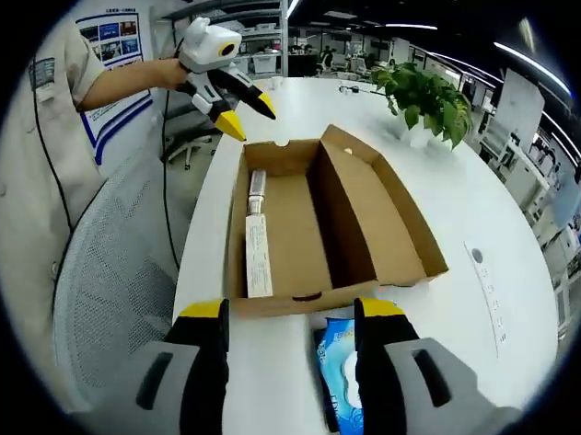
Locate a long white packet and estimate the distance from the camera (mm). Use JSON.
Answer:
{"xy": [257, 254], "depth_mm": 228}

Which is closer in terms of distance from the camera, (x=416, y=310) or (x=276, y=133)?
(x=416, y=310)

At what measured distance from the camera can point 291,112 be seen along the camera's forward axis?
2.288 ft

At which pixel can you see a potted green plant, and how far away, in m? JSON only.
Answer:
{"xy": [424, 96], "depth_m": 0.376}

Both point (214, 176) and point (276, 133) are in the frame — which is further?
point (276, 133)

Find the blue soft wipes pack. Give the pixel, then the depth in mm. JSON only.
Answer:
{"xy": [343, 367], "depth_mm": 161}

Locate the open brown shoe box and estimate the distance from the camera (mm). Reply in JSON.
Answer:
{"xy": [390, 242], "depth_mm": 243}

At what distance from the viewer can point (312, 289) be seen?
0.261 m

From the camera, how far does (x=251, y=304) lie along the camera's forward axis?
0.565 ft

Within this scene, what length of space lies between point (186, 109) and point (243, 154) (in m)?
1.959

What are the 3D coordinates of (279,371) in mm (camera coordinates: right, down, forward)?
(-14, 195, 189)

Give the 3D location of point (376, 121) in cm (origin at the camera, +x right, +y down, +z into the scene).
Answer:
(34.8, -38.8, 66.4)

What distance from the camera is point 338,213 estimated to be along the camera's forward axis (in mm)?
287

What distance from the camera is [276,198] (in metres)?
0.377

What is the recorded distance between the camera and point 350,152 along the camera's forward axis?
39.2 cm

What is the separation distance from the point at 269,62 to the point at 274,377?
2498 millimetres

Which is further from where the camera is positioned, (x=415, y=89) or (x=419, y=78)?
(x=415, y=89)

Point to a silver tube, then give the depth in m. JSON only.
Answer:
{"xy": [256, 187], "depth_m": 0.355}

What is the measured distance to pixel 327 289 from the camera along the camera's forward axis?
0.854 feet

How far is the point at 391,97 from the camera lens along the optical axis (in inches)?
18.66

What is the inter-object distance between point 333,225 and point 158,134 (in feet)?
7.432

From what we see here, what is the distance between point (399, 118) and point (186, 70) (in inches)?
25.28

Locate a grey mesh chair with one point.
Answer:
[105,302]
